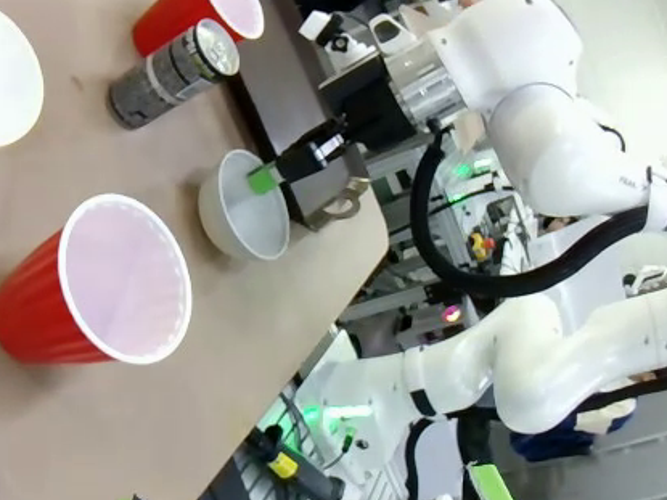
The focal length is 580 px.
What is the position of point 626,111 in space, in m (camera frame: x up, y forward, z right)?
(0.923, 3.500, 1.965)

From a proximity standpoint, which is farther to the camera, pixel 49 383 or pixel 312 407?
pixel 312 407

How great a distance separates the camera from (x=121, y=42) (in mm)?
543

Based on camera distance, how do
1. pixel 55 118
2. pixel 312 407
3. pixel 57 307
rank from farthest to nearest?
1. pixel 312 407
2. pixel 55 118
3. pixel 57 307

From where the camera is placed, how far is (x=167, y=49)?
470 millimetres

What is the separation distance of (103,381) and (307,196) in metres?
0.39

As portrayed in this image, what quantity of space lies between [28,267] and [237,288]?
1.033 ft

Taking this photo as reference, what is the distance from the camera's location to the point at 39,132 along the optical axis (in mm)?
427

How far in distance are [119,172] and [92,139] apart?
4.0 centimetres

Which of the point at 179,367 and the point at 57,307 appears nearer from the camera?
the point at 57,307

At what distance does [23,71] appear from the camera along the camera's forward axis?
35.7 cm

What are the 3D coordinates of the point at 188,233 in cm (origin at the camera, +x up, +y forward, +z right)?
(1.6, 56.3, -14.2)

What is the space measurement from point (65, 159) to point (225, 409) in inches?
10.97

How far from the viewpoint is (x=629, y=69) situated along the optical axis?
11.091ft

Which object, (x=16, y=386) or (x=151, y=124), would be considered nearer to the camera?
(x=16, y=386)

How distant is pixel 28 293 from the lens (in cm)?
30.3

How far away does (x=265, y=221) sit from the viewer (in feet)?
2.06

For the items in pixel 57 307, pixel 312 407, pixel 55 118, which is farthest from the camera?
pixel 312 407

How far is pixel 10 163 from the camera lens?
0.39 meters

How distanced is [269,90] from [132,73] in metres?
0.27

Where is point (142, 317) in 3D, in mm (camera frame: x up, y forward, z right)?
(-41, 344, -117)

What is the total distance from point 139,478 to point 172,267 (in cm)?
19.5

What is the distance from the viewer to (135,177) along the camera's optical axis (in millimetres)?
515
